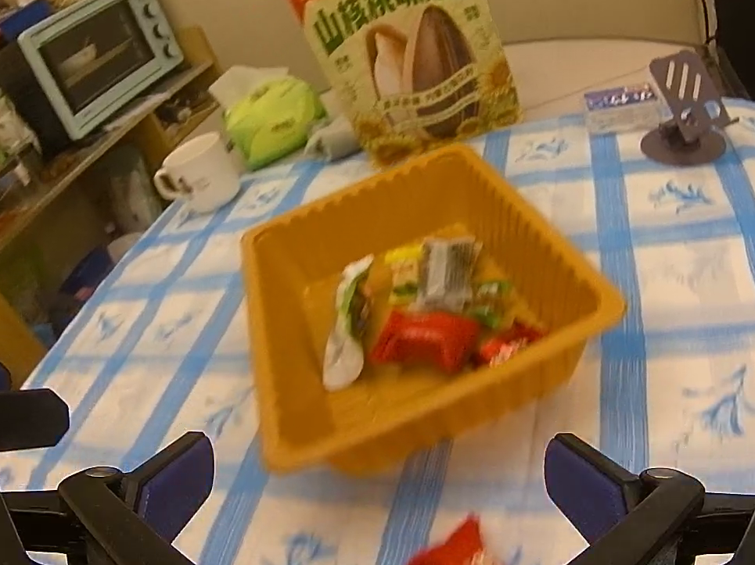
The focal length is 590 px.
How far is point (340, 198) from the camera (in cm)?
50.5
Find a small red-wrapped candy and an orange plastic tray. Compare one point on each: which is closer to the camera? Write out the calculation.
Small red-wrapped candy: pixel (435, 337), depth ≈ 38.4 cm
Orange plastic tray: pixel (448, 191), depth ≈ 51.5 cm
Compare the depths: 38.4 < 51.5
Closer to the camera: small red-wrapped candy
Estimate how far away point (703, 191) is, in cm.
44.4
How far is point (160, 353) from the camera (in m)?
0.538
